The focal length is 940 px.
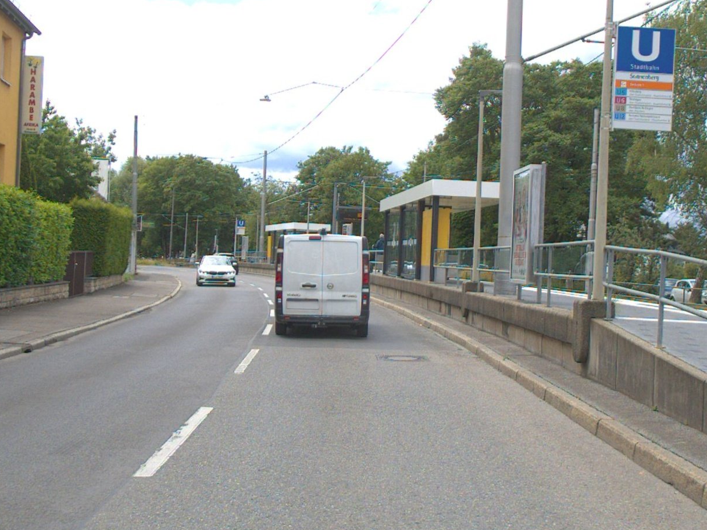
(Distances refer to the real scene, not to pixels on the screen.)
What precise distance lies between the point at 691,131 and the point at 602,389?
3269 cm

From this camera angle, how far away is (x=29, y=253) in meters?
22.5

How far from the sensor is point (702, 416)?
26.0ft

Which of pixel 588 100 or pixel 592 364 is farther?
pixel 588 100

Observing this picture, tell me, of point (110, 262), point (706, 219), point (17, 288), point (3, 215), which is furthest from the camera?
point (706, 219)

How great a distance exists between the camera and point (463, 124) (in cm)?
6190

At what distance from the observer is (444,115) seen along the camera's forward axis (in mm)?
65198

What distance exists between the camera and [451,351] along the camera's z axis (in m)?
15.7

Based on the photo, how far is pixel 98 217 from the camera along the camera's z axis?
32.5m

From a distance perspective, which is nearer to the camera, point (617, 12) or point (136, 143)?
point (617, 12)

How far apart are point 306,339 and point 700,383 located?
10400 millimetres

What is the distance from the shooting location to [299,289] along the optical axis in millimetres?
17522

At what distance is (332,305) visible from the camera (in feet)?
57.5

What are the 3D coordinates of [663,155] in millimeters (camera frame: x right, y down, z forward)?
(13723, -4623, 41747)

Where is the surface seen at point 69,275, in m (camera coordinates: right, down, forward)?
(-8.47, 0.29, 27.84)

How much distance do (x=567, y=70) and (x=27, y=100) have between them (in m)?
45.3

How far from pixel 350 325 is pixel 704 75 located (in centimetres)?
2727

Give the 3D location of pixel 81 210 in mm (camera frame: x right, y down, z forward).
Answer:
(-9453, -1798, 32411)

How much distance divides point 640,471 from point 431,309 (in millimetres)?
18747

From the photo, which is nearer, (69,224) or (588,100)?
(69,224)

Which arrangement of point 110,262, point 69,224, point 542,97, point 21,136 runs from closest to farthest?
1. point 69,224
2. point 21,136
3. point 110,262
4. point 542,97

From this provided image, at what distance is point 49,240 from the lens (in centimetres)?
2458

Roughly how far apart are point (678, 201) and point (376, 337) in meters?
25.6
